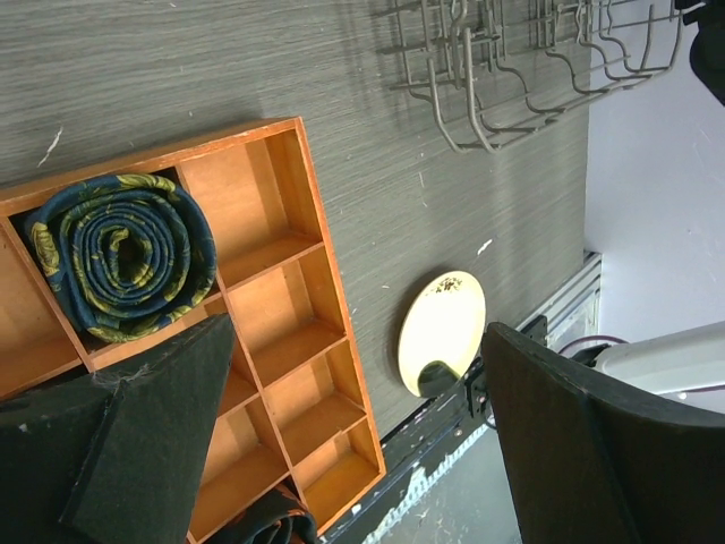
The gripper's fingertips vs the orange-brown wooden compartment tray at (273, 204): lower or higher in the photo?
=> Lower
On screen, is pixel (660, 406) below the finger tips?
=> Yes
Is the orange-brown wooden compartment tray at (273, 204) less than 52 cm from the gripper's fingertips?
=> Yes
